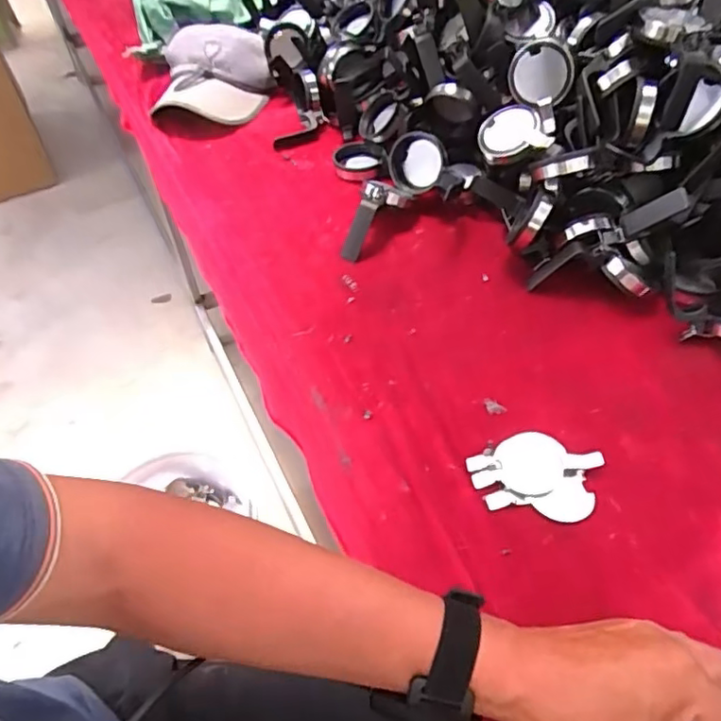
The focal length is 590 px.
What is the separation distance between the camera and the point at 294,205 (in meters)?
0.81

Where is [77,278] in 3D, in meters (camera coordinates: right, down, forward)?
(-0.871, -0.253, 1.821)

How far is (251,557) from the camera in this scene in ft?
1.16

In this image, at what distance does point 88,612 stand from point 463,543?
0.897 feet

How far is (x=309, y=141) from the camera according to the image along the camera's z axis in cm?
86.7

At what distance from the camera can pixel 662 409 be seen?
21.87 inches

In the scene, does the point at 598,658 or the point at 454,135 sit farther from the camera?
the point at 454,135

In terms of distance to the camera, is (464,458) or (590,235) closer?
(464,458)

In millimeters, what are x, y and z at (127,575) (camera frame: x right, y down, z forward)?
(-131, 121, 336)

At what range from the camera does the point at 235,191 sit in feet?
2.70

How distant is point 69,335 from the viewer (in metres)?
1.70

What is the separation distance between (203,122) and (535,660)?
83.5cm

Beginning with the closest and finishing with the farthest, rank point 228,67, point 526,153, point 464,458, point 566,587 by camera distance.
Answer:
point 566,587 < point 464,458 < point 526,153 < point 228,67

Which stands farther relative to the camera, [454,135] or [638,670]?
[454,135]

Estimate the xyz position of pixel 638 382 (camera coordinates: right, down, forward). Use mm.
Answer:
(271, 21, 580)

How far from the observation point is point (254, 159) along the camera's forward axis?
2.843ft

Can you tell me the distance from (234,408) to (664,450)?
114.5 centimetres

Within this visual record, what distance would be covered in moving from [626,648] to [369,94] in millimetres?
770

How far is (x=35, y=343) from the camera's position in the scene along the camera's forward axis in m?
1.68

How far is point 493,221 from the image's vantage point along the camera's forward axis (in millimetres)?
749

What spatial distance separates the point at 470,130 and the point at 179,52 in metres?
0.51

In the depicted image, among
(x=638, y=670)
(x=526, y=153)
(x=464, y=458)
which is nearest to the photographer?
(x=638, y=670)

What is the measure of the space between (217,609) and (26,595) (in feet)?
0.32
